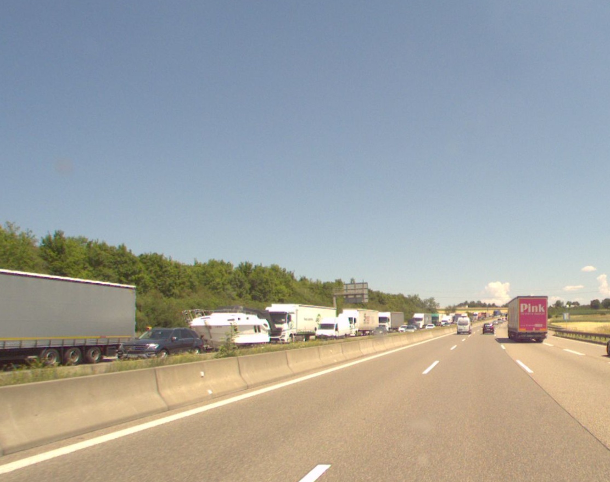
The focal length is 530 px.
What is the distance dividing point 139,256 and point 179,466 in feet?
243

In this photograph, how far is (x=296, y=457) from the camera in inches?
249

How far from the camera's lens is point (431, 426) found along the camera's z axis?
7.63 metres

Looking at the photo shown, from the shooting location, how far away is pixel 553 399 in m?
9.68

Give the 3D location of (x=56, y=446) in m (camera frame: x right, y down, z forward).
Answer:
(-3.11, 2.73, 8.00)

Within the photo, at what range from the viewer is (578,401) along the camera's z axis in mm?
9193

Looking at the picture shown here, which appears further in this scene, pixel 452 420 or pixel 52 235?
pixel 52 235

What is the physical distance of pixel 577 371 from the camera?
15.5 meters

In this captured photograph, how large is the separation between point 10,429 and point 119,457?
1.72 meters

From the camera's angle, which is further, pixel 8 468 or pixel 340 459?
pixel 8 468

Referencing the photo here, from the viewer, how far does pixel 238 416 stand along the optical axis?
9637mm

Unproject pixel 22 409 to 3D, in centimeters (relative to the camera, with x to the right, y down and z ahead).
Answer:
(-356, 228, 825)

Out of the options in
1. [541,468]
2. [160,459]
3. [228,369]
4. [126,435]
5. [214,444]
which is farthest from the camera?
[228,369]

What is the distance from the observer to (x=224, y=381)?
1338 centimetres

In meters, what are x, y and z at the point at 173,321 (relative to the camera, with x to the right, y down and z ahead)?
(-14.24, 9.60, 69.18)

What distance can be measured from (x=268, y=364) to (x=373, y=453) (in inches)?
400

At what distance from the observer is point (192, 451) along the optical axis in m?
7.04

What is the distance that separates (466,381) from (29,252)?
2289 inches

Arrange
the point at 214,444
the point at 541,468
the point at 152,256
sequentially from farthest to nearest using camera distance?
the point at 152,256 → the point at 214,444 → the point at 541,468

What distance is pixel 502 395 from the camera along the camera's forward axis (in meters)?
10.6

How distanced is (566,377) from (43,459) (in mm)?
12413

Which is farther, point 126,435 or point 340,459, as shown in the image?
point 126,435

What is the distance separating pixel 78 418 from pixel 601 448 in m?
7.56
